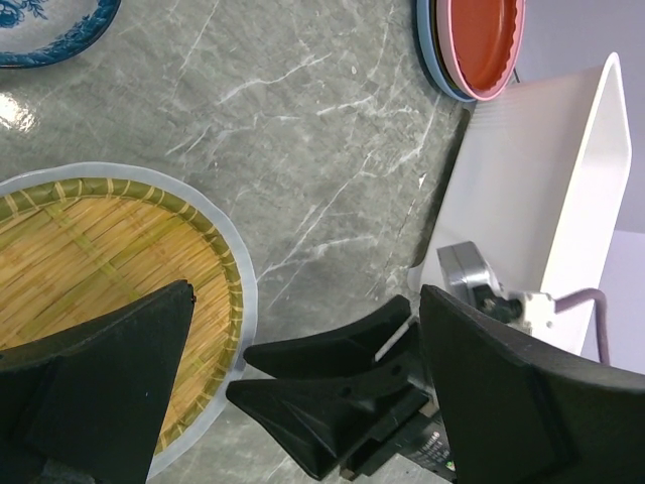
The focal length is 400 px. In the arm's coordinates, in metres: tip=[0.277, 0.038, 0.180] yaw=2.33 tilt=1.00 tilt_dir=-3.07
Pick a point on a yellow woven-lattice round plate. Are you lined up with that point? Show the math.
Yellow woven-lattice round plate: pixel (91, 244)
Spot straight below the gripper: (165, 247)
Gap right in the image ≈ -0.040 m
Gap up in the image ≈ 0.006 m
Image right, in the arm's axes = (cos(yaw), sin(yaw)) = (cos(2.33), sin(2.33)) = (-0.688, 0.725)
Image up, in the arm's axes = (-sin(yaw), cos(yaw)) = (-0.725, -0.688)
Move = gap right × image right + gap up × image up = -0.040 × (-0.688, 0.725) + 0.006 × (-0.725, -0.688) = (0.023, -0.033) m
Goal = tip + move = (0.277, 0.038) + (0.023, -0.033) = (0.300, 0.005) m
Distance to move = √(0.023² + (-0.033)²) = 0.040 m
Lined up (within 0.02 m)? 0.040 ≥ 0.02, so no
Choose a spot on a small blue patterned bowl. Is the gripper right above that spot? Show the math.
Small blue patterned bowl: pixel (43, 32)
Spot straight below the gripper: (165, 247)
Gap right in the image ≈ -0.049 m
Gap up in the image ≈ 0.111 m
Image right, in the arm's axes = (cos(yaw), sin(yaw)) = (cos(2.33), sin(2.33)) = (-0.688, 0.725)
Image up, in the arm's axes = (-sin(yaw), cos(yaw)) = (-0.725, -0.688)
Move = gap right × image right + gap up × image up = -0.049 × (-0.688, 0.725) + 0.111 × (-0.725, -0.688) = (-0.047, -0.112) m
Goal = tip + move = (0.277, 0.038) + (-0.047, -0.112) = (0.230, -0.074) m
Distance to move = √((-0.047)² + (-0.112)²) = 0.121 m
Lined up (within 0.02 m)? 0.121 ≥ 0.02, so no
